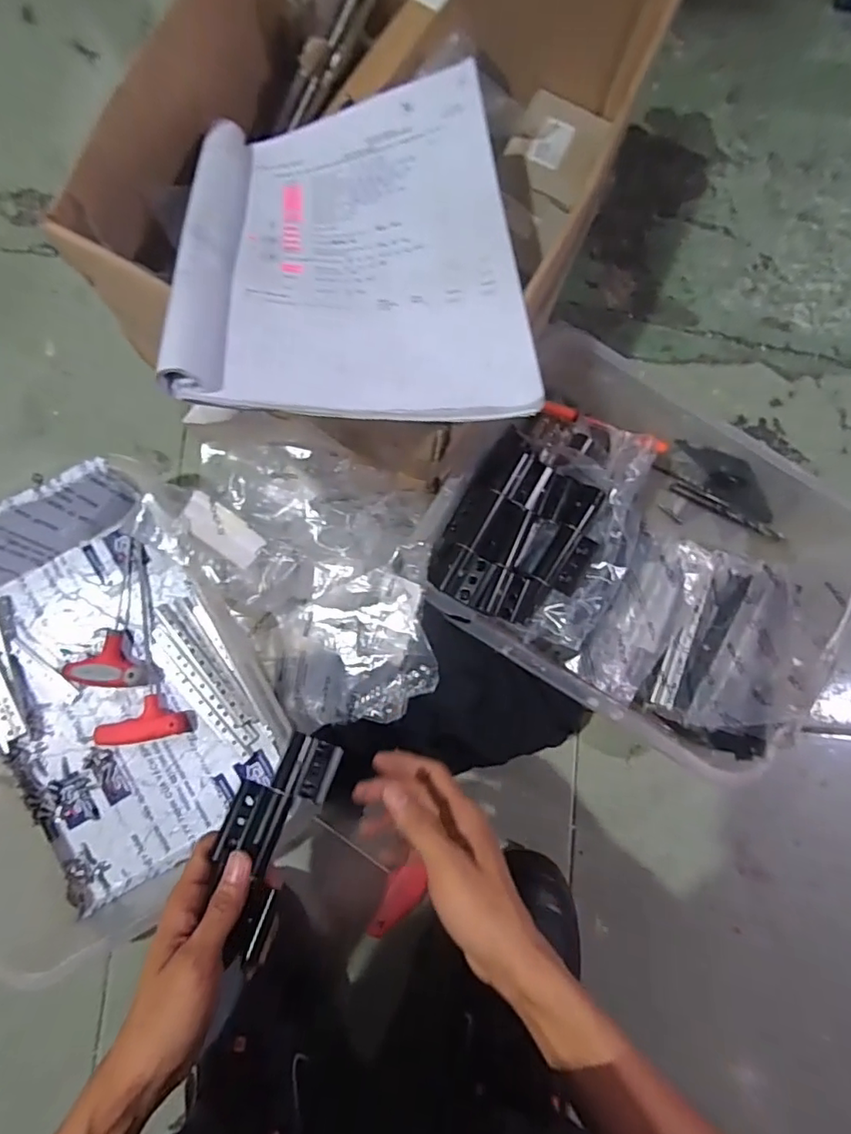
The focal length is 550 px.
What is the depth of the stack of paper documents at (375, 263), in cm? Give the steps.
Edge pixels: (158, 355), (537, 355)
True size ~ 25.3 cm
Size in pixels = 537 - 158 = 379 px
Depth = focal length * true size / size in pixels = 550 * 25.3 / 379 = 36.7 cm
